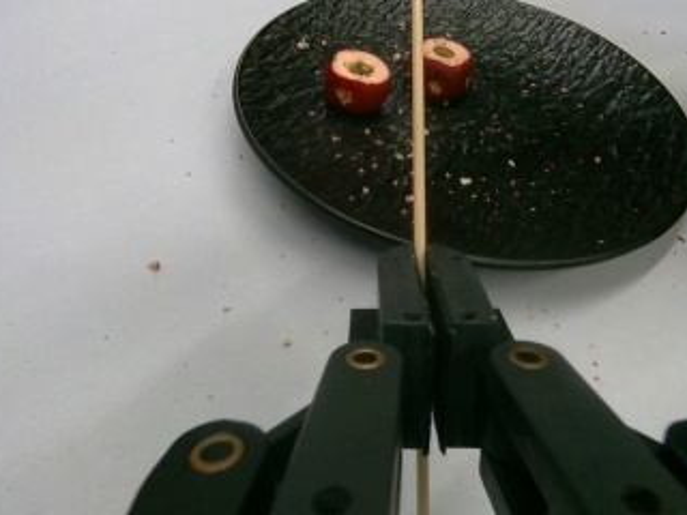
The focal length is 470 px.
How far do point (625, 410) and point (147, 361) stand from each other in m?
0.15

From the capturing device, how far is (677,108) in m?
0.21

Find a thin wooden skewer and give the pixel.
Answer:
(419, 131)

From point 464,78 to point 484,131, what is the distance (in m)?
0.03

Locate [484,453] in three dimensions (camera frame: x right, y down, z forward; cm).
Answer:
(2.4, 3.3, 7.6)

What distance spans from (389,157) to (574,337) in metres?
0.10

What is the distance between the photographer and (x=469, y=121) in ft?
0.72

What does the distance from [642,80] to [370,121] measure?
0.14 metres

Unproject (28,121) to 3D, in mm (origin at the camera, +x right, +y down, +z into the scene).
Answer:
(-139, -60, 213)

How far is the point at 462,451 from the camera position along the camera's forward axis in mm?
124

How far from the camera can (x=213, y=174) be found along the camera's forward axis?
0.652 ft

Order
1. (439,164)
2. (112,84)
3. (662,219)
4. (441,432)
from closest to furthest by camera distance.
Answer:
(441,432) < (662,219) < (439,164) < (112,84)

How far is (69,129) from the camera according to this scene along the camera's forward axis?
212 millimetres

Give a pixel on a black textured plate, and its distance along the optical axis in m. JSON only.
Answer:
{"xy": [561, 138], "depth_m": 0.213}

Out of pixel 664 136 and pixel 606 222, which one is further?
pixel 664 136

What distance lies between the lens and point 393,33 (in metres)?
0.26

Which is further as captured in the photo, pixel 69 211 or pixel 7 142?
pixel 7 142

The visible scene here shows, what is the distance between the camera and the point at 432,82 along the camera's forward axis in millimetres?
220

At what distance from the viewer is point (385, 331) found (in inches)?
3.06
